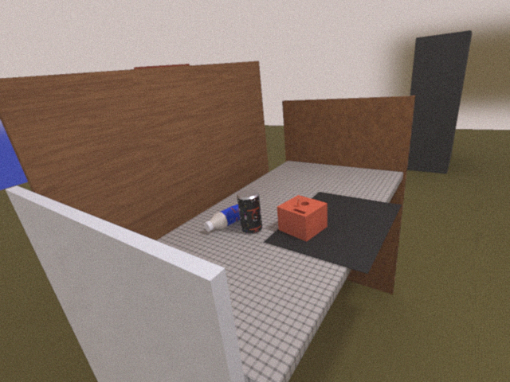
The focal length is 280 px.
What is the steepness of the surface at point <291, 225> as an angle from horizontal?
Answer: 90°
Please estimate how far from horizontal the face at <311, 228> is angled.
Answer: 90°
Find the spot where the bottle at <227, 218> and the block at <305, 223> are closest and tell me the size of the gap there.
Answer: 130 millimetres
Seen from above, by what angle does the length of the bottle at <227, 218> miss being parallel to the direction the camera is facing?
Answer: 50°
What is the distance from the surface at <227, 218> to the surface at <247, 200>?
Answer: 119 millimetres
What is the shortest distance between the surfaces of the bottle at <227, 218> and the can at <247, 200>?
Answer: 28 millimetres
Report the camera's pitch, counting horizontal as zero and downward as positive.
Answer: 23°
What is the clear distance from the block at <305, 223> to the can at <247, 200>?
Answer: 50 millimetres
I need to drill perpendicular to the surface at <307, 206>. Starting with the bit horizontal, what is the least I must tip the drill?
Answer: 84°
